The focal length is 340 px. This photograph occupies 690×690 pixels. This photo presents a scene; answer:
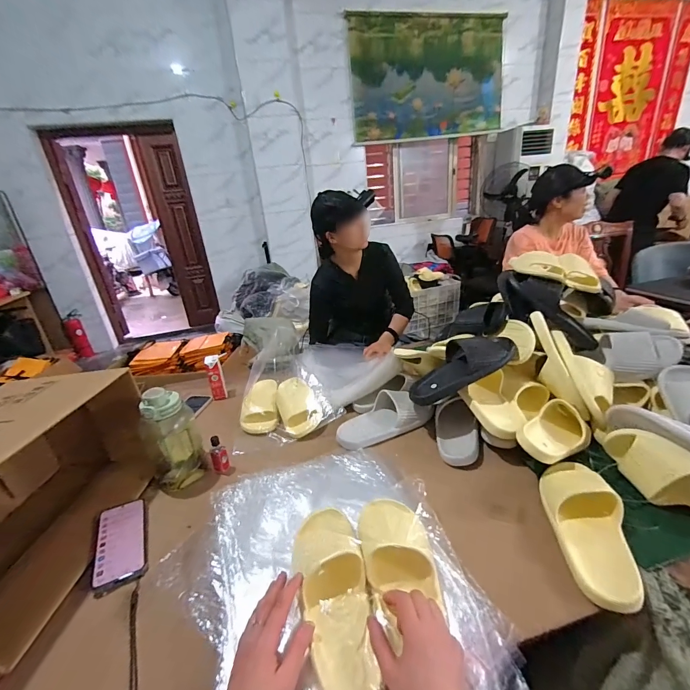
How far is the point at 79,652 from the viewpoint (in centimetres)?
47.5

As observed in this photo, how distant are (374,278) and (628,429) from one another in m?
1.097

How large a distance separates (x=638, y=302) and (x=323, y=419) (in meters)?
1.258

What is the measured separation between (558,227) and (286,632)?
6.043 ft

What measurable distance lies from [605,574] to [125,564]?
0.754 m

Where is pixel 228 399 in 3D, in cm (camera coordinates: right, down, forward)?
(-37.8, 17.7, 109.1)

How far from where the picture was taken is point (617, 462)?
25.81 inches

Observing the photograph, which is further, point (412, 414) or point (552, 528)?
point (412, 414)

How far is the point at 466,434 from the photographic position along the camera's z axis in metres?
0.782

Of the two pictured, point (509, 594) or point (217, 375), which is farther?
point (217, 375)

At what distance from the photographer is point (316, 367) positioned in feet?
3.793

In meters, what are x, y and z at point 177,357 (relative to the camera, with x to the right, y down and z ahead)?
(-1.180, 0.088, 2.364)

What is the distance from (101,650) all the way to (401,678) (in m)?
0.436

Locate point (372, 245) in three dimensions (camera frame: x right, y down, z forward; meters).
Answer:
(0.124, -0.443, 1.501)

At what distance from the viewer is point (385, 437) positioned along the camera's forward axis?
828 mm

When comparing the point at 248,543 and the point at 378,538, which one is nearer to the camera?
the point at 378,538

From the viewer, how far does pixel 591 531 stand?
1.771ft

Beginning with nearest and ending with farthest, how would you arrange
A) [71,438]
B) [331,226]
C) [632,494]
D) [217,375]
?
[632,494]
[71,438]
[217,375]
[331,226]

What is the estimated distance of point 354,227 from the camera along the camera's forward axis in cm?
136.2

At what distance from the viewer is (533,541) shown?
0.562 meters

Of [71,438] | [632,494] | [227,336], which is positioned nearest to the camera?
[632,494]

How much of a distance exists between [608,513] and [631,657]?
184 millimetres

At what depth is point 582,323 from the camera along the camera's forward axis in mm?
907
